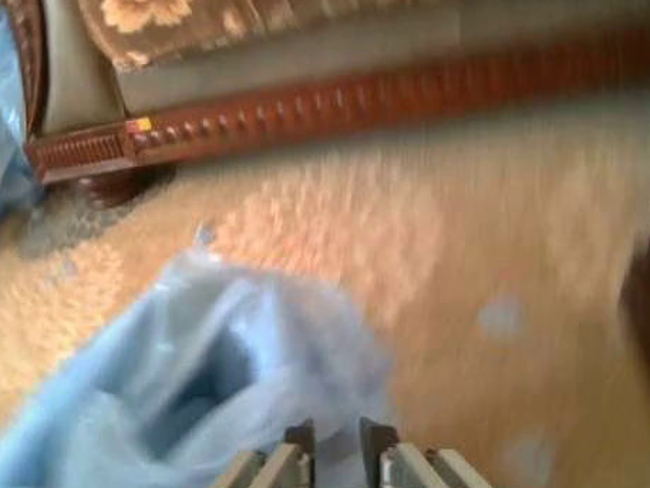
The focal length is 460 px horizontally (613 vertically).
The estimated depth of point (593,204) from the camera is 0.765m.
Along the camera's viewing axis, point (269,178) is 1.029m out.
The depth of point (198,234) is 0.949m.
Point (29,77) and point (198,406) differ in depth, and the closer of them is point (198,406).
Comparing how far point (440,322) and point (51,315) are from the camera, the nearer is point (440,322).
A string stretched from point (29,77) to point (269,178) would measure 0.515m.
